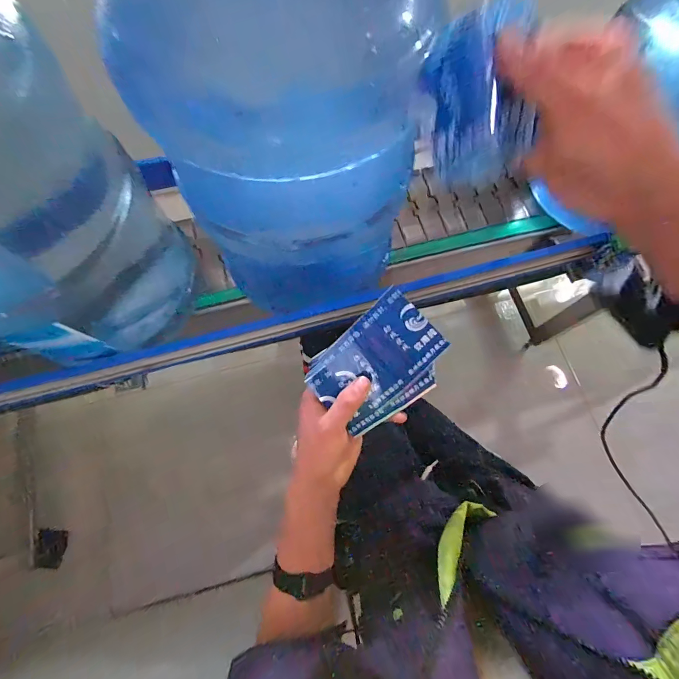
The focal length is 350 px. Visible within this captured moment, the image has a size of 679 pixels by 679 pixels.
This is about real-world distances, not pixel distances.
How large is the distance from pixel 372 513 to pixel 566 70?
1.498 feet

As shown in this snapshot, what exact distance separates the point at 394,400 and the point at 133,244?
1.417 ft

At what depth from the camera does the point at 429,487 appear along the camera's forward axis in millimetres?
513

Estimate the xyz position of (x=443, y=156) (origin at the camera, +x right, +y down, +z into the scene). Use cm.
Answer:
(7.8, -13.7, 25.9)

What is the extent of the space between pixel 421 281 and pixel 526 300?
2.960 feet

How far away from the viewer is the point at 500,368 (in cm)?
135.1

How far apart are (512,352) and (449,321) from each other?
0.275m

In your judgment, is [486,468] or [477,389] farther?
[477,389]

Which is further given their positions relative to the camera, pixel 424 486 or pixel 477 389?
pixel 477 389

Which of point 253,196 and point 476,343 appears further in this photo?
point 476,343

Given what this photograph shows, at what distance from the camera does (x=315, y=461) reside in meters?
0.323

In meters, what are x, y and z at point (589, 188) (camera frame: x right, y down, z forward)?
(0.161, -0.097, 0.223)

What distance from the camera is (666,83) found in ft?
1.336

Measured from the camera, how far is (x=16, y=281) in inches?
15.29

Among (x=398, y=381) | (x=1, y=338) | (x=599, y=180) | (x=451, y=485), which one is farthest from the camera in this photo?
(x=451, y=485)

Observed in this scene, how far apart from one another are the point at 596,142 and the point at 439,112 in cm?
10.1

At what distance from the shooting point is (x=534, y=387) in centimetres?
125.7

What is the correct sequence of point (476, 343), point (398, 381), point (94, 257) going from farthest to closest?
1. point (476, 343)
2. point (94, 257)
3. point (398, 381)

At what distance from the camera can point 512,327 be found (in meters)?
1.287

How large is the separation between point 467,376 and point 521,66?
4.460ft

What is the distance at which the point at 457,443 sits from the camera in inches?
22.66

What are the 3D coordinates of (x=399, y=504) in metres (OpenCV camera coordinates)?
(0.083, 0.228, 0.482)

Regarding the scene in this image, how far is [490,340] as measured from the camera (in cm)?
136.7
